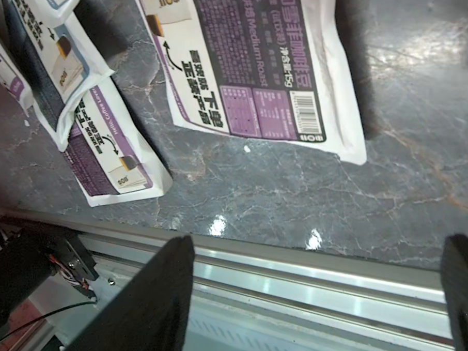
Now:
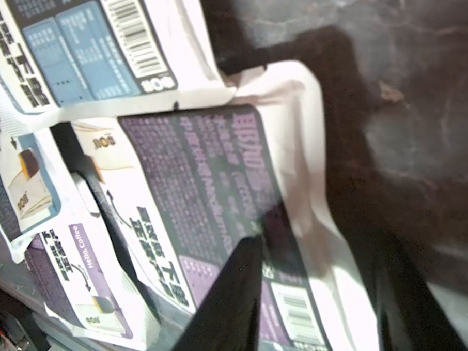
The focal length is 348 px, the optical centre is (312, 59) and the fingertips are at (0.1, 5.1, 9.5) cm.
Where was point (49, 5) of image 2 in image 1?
out of view
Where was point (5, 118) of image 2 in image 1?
[45, 18]
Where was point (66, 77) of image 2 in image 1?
out of view
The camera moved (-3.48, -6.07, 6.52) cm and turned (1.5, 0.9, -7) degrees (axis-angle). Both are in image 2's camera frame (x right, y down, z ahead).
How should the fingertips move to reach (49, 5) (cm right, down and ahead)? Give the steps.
Same point in image 1: out of view, so can't triangulate
Estimated depth ≈ 10.1 cm
Right of the camera = (x - centre x) * depth / focal length = (49 - 312) * 10.1 / 348 = -7.6 cm
Down from the camera = (y - centre y) * depth / focal length = (5 - 59) * 10.1 / 348 = -1.6 cm
From the fingertips = (right, down, depth) - fingertips = (-7.6, -1.6, 10.1) - (0.1, 5.1, 9.5) = (-7.7, -6.7, 0.6) cm
Between the fingers? no
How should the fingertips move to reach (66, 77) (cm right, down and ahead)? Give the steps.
Same point in image 1: out of view, so can't triangulate
Estimated depth ≈ 10.9 cm
Right of the camera = (x - centre x) * depth / focal length = (66 - 312) * 10.9 / 348 = -7.7 cm
Down from the camera = (y - centre y) * depth / focal length = (77 - 59) * 10.9 / 348 = 0.6 cm
From the fingertips = (right, down, depth) - fingertips = (-7.7, 0.6, 10.9) - (0.1, 5.1, 9.5) = (-7.8, -4.5, 1.4) cm
Between the fingers? no
